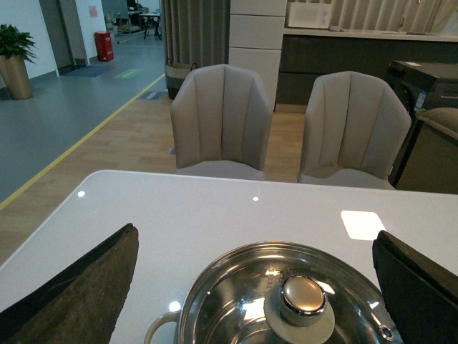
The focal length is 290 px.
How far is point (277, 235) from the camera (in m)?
0.617
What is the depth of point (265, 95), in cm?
130.2
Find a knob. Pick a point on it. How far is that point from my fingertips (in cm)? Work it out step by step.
Where the fingertips would meet: at (253, 236), depth ≈ 10.2 cm
Knob: at (302, 297), depth ≈ 26.0 cm
Ahead = object depth - fingertip depth = 26.0 - 10.2 = 15.8 cm
Right of the fingertips ≈ 5.9 cm
Down from the fingertips ≈ 8.9 cm
Total distance = √(ahead² + right² + down²) = √(15.8² + 5.9² + 8.9²) = 19.1 cm
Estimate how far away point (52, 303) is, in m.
0.063
